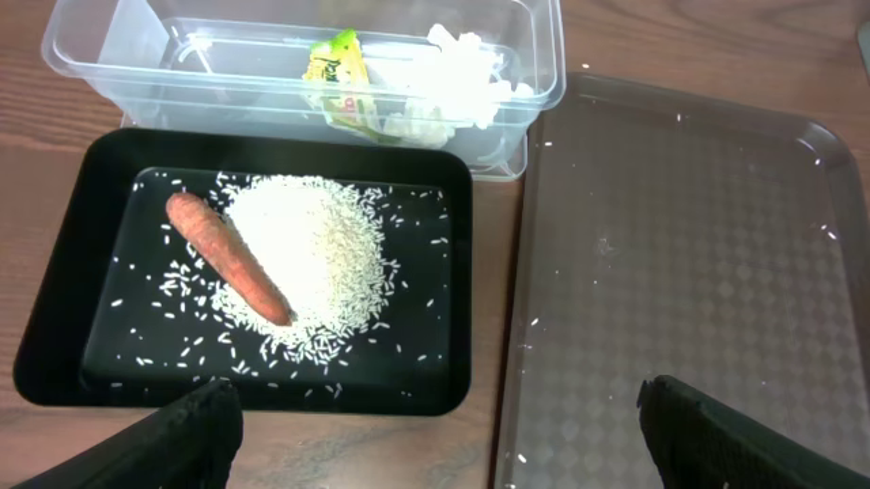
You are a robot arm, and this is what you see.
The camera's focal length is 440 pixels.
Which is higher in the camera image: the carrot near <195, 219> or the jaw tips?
The carrot near <195, 219>.
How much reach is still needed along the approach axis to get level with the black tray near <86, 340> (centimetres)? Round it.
Roughly 17cm.
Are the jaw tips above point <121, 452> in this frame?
Yes.
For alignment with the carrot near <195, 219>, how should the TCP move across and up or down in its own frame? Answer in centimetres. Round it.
Left: 17cm, down: 5cm.
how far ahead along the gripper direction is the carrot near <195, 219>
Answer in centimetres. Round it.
Roughly 22cm.
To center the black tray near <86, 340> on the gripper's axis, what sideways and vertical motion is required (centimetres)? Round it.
Left: 24cm, down: 12cm.
